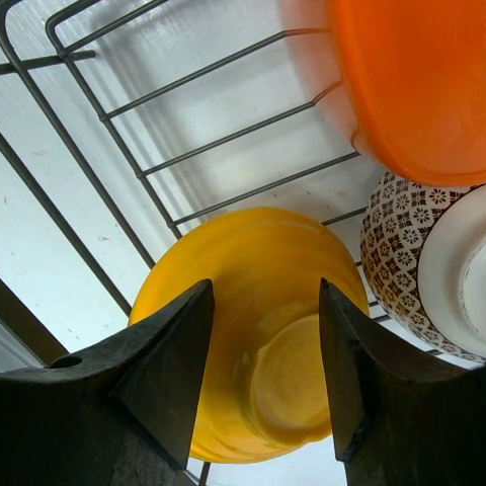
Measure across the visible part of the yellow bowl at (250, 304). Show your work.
Actual span ≈ 9.9 cm
Edge pixels: (209, 221), (310, 441)
Span in the image = √((310 − 209)² + (441 − 221)²) = 242 px
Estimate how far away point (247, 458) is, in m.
0.17
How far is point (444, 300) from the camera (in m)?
0.15
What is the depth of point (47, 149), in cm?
21.2
